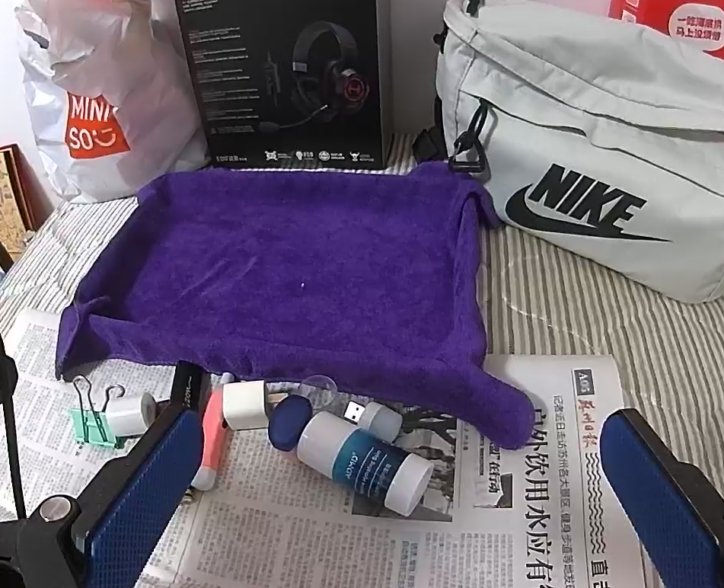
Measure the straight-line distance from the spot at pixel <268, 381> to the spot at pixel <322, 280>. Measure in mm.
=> 102 mm
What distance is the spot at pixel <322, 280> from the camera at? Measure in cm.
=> 39.0 cm
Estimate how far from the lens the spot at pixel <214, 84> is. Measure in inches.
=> 17.9 in
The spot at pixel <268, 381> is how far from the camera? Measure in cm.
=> 32.8 cm
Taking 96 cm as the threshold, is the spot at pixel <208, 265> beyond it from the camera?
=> no
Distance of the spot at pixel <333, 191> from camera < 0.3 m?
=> no
